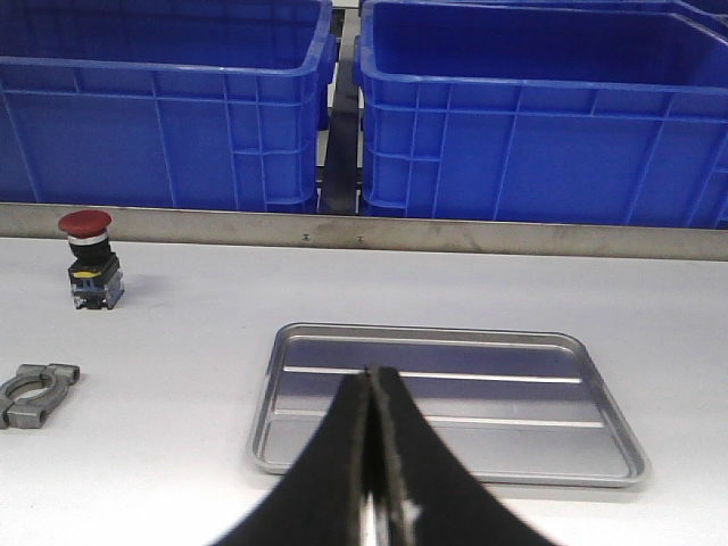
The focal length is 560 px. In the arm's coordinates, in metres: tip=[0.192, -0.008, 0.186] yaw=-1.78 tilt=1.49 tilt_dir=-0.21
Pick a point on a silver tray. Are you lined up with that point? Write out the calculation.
Silver tray: pixel (512, 445)
Where the gripper would land if it went straight down: below the picture
Gap right in the picture ≈ 0.091 m
Gap up in the picture ≈ 0.177 m
Picture right, in the arm's axes = (cos(yaw), sin(yaw)) = (cos(-1.78), sin(-1.78)) = (-0.208, -0.978)
Picture up, in the arm's axes = (-sin(yaw), cos(yaw)) = (0.978, -0.208)
Move = gap right · picture right + gap up · picture up = 0.091 · (-0.208, -0.978) + 0.177 · (0.978, -0.208) = (0.154, -0.126) m
Target = tip + move = (0.192, -0.008) + (0.154, -0.126) = (0.346, -0.134) m
Distance to move = √(0.154² + (-0.126)²) = 0.199 m
Lined up (within 0.02 m)? 0.199 ≥ 0.02, so no
